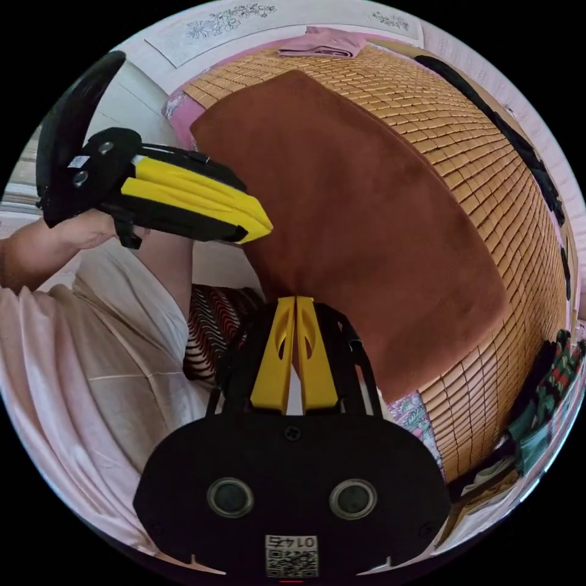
Work out which of the point at (436, 348) and the point at (254, 170) is closer to the camera.
Answer: The point at (436, 348).
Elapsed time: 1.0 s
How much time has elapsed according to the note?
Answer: 1.0 s
Order the point at (237, 433) and the point at (366, 201) by distance to the camera: which is closest?
Answer: The point at (237, 433).
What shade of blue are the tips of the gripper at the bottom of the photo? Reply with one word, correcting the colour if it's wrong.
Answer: Yellow
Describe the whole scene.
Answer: A fisheye view shows a plain brown cloth spread over a tan surface made of small woven or linked tiles. Two dark grippers with bright jaws are in view, one of them held by a person in light clothing at the left. Folded pink fabric lies at the far edge, and other dark and patterned fabrics are at the right.
Measure how far the point at (366, 201) and the point at (237, 433) are from each other. In inches, please.
Answer: 8.3 inches.
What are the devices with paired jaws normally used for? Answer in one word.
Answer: Gripping
